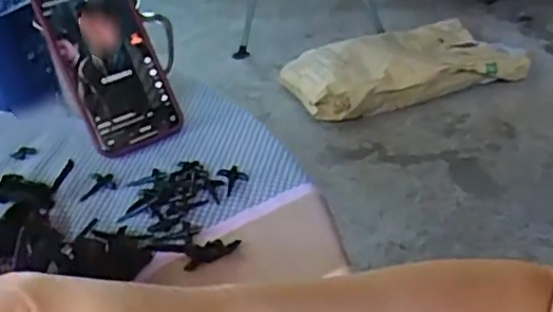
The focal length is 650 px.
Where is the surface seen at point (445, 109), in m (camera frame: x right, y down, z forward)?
(0.572, -0.157, 2.179)

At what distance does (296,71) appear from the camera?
2338mm

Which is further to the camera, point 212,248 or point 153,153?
point 153,153

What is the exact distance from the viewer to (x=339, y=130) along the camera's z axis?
2177 millimetres

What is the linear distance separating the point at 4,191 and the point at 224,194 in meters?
0.164

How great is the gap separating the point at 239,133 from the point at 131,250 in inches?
6.56

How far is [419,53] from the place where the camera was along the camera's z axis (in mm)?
2426

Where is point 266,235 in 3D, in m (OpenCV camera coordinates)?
(-0.006, 0.051, 0.420)

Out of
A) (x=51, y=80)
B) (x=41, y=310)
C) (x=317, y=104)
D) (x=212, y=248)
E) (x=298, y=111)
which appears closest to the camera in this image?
(x=41, y=310)

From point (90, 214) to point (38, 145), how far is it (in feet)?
0.410

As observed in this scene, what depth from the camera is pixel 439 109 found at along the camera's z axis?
86.21 inches

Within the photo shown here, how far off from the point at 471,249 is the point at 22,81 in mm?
1162

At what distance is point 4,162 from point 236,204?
220 millimetres

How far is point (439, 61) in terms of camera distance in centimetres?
225.4

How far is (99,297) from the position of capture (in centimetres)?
20.7

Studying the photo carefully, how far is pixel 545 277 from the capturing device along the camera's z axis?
32.7 cm

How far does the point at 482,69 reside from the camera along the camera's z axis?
2.237 metres

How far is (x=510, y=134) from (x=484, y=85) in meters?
0.249

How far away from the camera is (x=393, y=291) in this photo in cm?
29.7

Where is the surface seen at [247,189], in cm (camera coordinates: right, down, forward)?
(-2.1, 2.4, 47.0)

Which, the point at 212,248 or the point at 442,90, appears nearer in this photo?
the point at 212,248

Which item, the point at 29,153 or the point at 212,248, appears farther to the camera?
the point at 29,153

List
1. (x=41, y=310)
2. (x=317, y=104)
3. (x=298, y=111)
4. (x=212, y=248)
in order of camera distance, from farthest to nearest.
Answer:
(x=298, y=111), (x=317, y=104), (x=212, y=248), (x=41, y=310)
